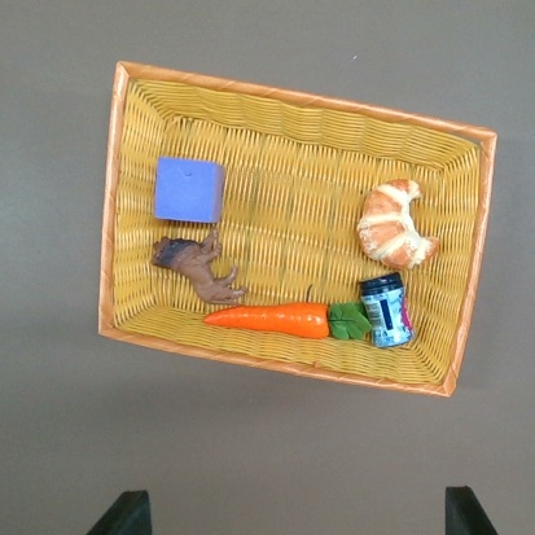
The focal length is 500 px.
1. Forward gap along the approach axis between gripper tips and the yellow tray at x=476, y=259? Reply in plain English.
In the pointing direction, the distance still to close between the jaws and the yellow tray at x=476, y=259 is 14 inches.
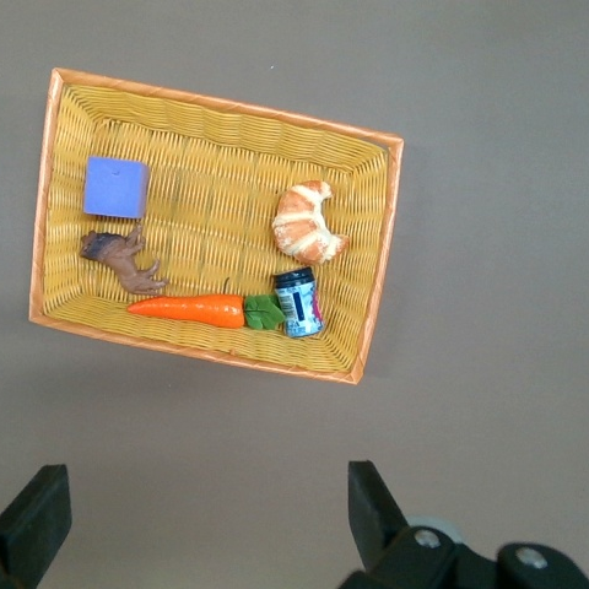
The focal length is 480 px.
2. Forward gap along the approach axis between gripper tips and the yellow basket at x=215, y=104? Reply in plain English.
In the pointing direction, the distance still to close between the jaws and the yellow basket at x=215, y=104 is 15 inches.
